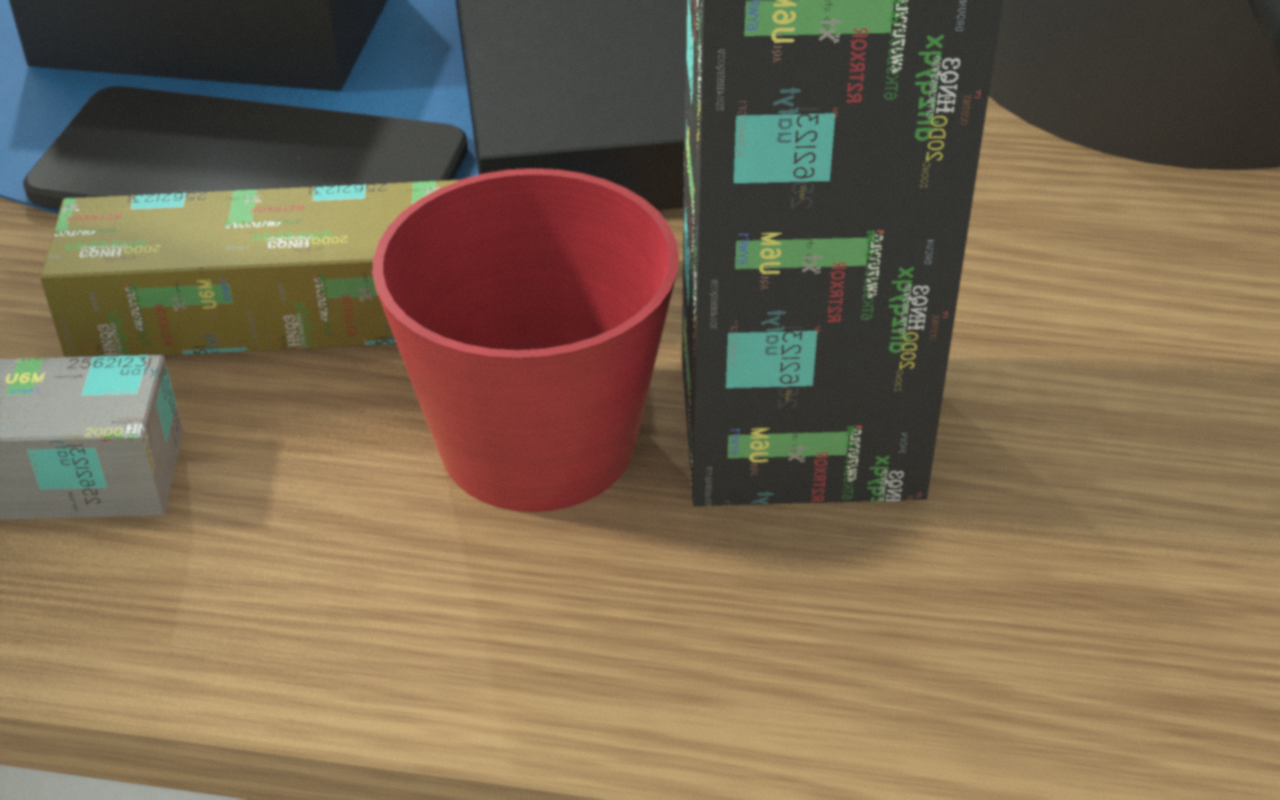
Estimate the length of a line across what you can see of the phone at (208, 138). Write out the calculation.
Actual size ≈ 15.2 cm
Opposite edges: (46, 150), (437, 122)
Size in pixels = √((437 − 46)² + (150 − 122)²) = 392 px
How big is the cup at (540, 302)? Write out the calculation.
Actual size ≈ 10.5 cm
Opposite edges: (491, 173), (610, 485)
Size in pixels = √((610 − 491)² + (485 − 173)²) = 334 px
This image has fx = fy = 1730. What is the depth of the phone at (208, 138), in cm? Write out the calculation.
Depth = focal length × actual size / size in pixels = 1730 × 15.2 / 392 = 67.1 cm
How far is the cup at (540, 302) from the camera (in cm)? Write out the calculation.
Depth = focal length × actual size / size in pixels = 1730 × 10.5 / 334 = 54.4 cm
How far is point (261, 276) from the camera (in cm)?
57.5
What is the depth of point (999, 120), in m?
0.70
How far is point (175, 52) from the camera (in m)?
0.72
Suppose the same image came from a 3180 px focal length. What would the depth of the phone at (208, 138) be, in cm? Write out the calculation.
Depth = focal length × actual size / size in pixels = 3180 × 15.2 / 392 = 123.3 cm
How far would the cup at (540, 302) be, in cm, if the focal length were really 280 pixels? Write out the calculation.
Depth = focal length × actual size / size in pixels = 280 × 10.5 / 334 = 8.8 cm
